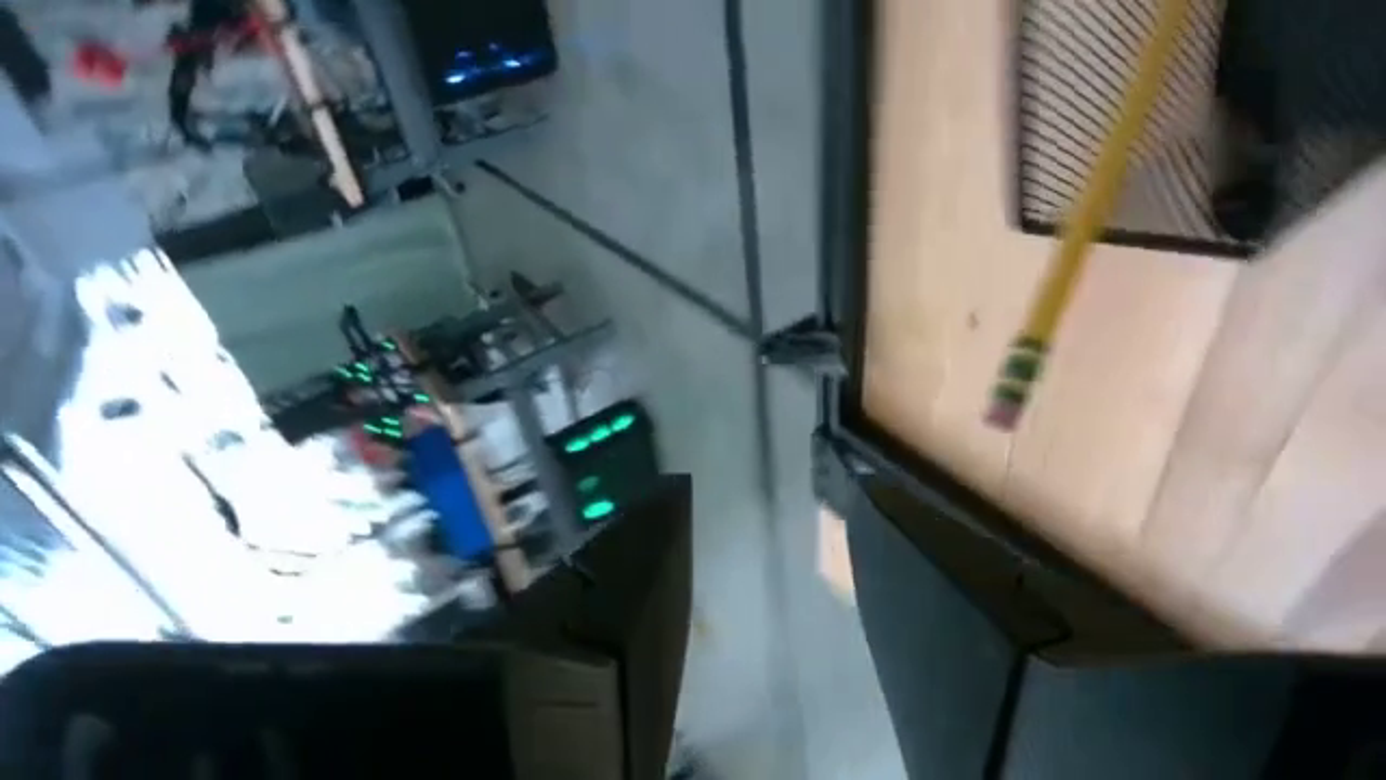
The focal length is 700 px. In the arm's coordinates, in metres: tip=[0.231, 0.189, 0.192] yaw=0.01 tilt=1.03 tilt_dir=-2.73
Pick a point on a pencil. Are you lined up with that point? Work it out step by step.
Pencil: pixel (1023, 367)
Where the gripper would land if lowered straight down: (1343, 213)
Offset right in the picture ~ -0.008 m
Offset up in the picture ~ -0.007 m
Picture right, in the arm's axes = (cos(yaw), sin(yaw)) = (cos(0.01), sin(0.01)) = (1.000, 0.010)
Picture up, in the arm's axes = (-sin(yaw), cos(yaw)) = (-0.010, 1.000)
Move = offset right * picture right + offset up * picture up = -0.008 * (1.000, 0.010) + (-0.007) * (-0.010, 1.000) = (-0.008, -0.007) m
Target = tip + move = (0.231, 0.189) + (-0.008, -0.007) = (0.223, 0.182) m
Distance to move = sqrt((-0.008)**2 + (-0.007)**2) = 0.011 m
Lined up (within 0.02 m)? 0.011 < 0.02, so yes
